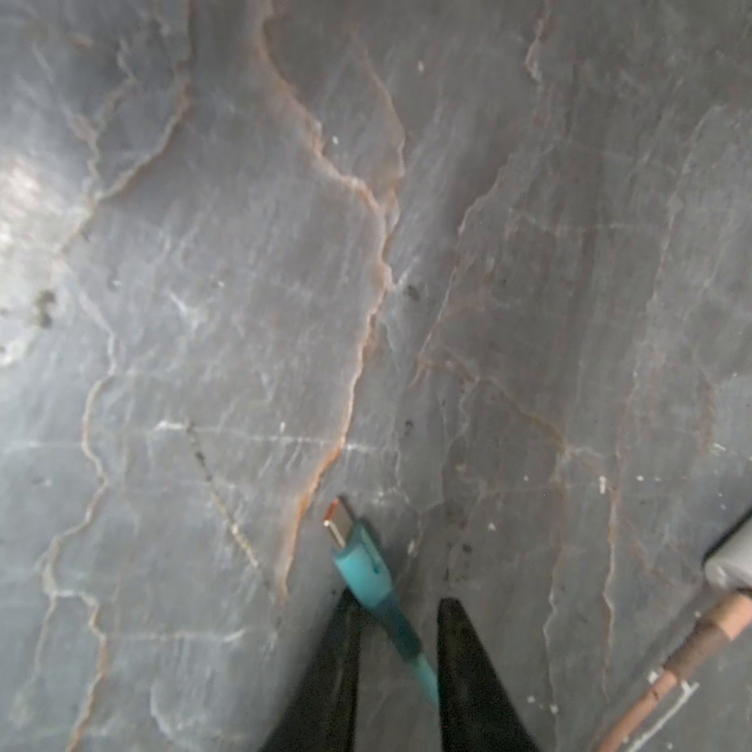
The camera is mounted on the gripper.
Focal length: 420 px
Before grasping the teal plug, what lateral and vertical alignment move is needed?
left: 1.0 cm, up: 1.9 cm
